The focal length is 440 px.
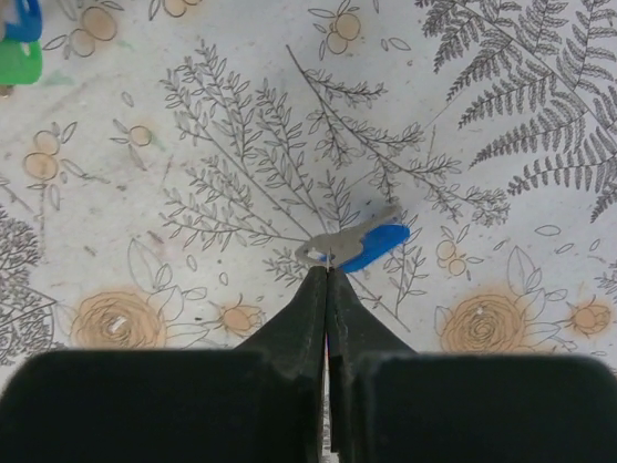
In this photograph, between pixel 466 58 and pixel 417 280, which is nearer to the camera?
pixel 466 58

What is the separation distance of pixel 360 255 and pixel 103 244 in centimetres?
10.9

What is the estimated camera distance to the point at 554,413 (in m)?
0.031

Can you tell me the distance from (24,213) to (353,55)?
14.9 centimetres

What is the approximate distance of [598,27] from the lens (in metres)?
0.171

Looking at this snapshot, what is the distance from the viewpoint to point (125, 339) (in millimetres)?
200

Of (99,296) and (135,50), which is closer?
(135,50)

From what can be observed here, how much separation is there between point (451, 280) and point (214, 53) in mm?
142

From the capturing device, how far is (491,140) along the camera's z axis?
0.183 m

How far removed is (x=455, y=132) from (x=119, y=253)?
0.153m

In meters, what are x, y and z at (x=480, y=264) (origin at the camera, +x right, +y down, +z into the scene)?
(0.080, 0.015, 0.198)

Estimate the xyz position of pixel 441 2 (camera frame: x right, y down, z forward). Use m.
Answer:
(0.053, -0.091, 0.166)

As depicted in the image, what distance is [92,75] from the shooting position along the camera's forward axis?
16.9 cm

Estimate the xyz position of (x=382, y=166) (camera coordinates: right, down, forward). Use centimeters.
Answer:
(3.2, -2.8, 18.4)

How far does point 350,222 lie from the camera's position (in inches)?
7.47

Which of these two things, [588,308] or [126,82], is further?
[588,308]

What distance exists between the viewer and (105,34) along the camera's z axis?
16.5 cm

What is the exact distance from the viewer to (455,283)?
201mm

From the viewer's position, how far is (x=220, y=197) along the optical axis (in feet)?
0.604

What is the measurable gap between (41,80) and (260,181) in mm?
91
